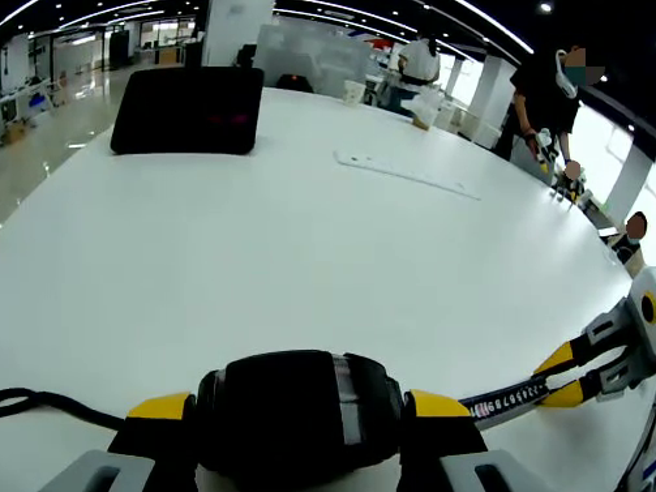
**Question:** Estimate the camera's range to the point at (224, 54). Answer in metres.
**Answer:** 3.846 m

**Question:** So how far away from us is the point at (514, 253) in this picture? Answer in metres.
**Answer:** 0.382 m

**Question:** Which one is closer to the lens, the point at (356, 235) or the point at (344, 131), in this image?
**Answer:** The point at (356, 235)

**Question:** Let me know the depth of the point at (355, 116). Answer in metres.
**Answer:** 0.744 m

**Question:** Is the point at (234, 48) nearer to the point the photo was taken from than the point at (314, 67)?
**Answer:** No

